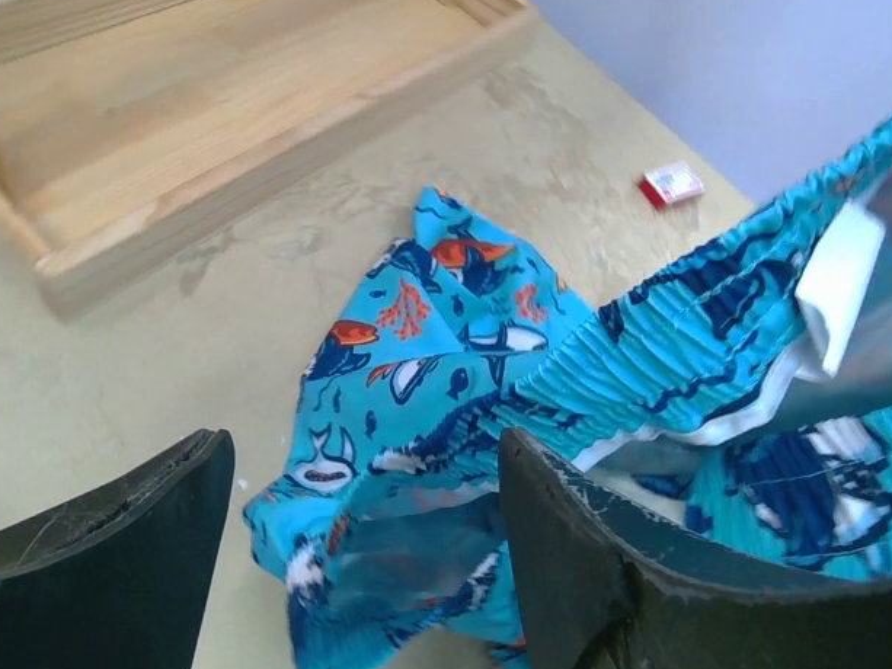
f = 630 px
Query: Compute the real length of the small white tag at (834, 279). (in inches) Digits only.
Result: 1.5
